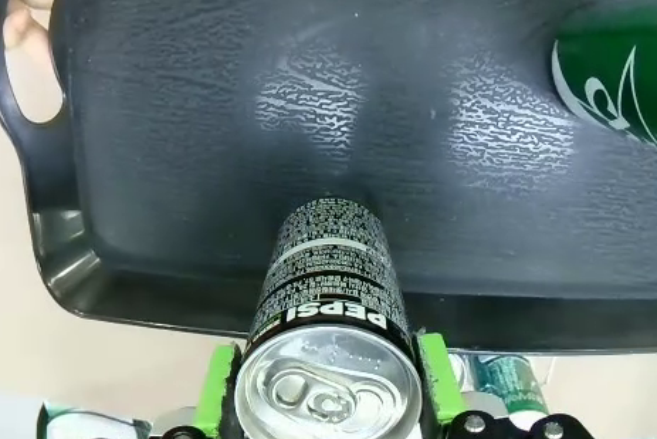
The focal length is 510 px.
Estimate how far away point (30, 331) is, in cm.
54.0
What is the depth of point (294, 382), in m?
0.126
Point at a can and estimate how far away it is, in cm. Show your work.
Location: (328, 388)
Opposite edges: (250, 333), (407, 333)
Apparent size = 407 - 250 = 157 px
Real size ≈ 4.2 cm
Distance from the camera = focal length × real size / apparent size = 510 × 4.2 / 157 = 13.6 cm
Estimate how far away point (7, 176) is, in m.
0.473
